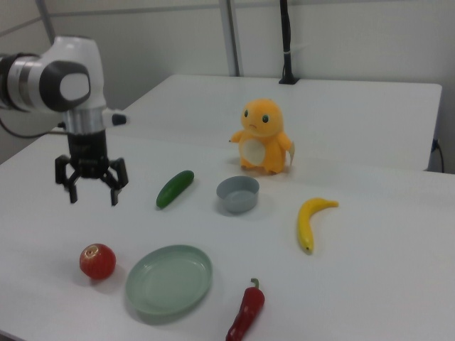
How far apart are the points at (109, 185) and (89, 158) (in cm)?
7.5
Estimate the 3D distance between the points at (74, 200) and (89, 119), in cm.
20.5
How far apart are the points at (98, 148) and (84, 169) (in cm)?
6.4
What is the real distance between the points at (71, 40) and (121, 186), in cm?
30.5
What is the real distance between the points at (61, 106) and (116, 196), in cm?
24.5
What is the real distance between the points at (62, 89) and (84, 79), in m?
0.057
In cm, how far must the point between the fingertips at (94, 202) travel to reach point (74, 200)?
4.5
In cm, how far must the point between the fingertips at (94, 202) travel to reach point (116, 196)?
6.0
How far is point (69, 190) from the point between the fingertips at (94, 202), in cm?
6.1
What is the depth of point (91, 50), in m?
0.815
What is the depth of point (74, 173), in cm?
91.1
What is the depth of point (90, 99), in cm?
83.5
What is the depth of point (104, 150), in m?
0.895
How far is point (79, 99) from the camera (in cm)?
77.8
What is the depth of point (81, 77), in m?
0.775
